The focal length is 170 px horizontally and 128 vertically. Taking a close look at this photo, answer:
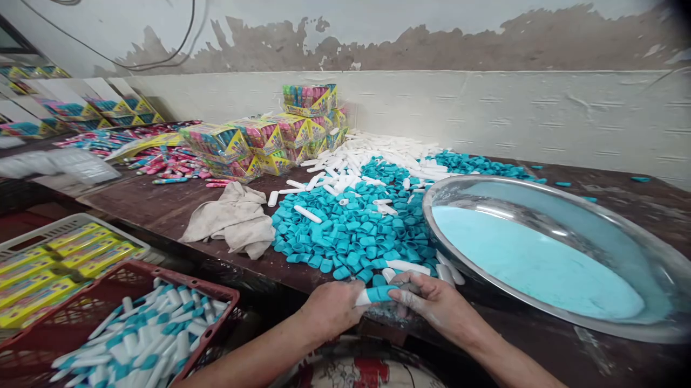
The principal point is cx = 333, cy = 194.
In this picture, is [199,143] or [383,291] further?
[199,143]

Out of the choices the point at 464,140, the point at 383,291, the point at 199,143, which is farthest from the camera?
the point at 464,140

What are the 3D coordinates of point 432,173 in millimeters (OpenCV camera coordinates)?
(365, -104, 625)

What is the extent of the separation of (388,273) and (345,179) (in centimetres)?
36.0

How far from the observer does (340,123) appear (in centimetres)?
80.1

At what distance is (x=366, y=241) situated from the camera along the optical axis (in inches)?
14.20

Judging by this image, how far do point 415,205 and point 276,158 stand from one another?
49.6cm

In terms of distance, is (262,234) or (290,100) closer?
(262,234)

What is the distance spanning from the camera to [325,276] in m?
0.331

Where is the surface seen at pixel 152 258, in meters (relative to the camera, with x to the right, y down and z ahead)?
(-0.768, 0.355, 0.712)

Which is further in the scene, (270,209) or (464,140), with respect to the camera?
(464,140)

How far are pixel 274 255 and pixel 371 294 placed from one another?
0.223 meters

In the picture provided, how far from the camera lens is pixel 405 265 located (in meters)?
0.326

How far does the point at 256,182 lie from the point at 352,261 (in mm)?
488

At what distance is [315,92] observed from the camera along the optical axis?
558 millimetres

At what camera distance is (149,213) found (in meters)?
0.494

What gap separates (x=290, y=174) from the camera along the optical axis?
0.662m

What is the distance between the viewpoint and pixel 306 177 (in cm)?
63.5

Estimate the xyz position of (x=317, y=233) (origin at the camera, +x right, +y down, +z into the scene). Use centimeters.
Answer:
(-3.8, 11.5, 38.0)

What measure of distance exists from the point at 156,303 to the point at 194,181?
566 mm

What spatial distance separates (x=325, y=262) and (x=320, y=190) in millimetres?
269

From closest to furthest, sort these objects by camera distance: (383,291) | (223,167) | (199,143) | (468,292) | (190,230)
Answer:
(383,291)
(468,292)
(190,230)
(199,143)
(223,167)

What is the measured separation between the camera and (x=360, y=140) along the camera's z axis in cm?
84.3
